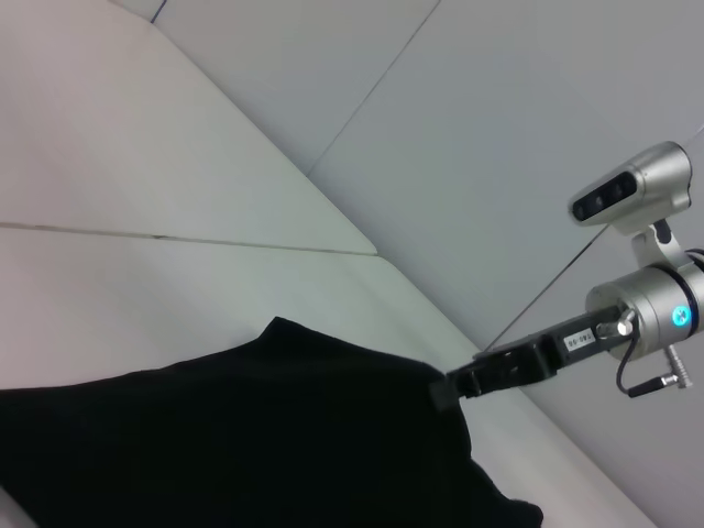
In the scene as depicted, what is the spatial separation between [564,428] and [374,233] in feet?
1.141

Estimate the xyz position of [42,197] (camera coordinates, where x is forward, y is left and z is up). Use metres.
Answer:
(0.451, 0.201, 0.047)

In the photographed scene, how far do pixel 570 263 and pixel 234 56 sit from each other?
1.829ft

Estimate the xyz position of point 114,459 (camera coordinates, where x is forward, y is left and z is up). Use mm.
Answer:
(305, 103, -86)

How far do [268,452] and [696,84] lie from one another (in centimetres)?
65.8

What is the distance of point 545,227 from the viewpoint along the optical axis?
833 millimetres

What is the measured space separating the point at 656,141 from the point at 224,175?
492mm

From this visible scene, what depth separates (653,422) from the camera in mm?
794

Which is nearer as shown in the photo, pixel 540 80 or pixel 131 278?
pixel 131 278

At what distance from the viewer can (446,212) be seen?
88.1cm

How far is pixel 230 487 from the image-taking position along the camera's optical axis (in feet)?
1.118

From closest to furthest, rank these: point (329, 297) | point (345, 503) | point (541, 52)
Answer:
point (345, 503) → point (329, 297) → point (541, 52)

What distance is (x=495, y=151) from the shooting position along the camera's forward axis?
85.1cm

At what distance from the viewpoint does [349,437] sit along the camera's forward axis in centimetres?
44.1

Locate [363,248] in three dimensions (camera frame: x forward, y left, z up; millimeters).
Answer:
(865, -24, 25)

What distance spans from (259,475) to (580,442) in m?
0.576

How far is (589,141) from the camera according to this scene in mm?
807

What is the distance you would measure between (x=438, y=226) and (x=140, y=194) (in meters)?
0.443

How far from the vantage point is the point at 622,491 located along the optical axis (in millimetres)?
799

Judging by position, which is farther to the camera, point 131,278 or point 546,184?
point 546,184

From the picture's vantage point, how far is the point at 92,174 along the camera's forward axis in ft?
1.722

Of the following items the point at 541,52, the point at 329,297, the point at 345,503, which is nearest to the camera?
the point at 345,503

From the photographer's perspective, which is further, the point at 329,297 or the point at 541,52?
the point at 541,52
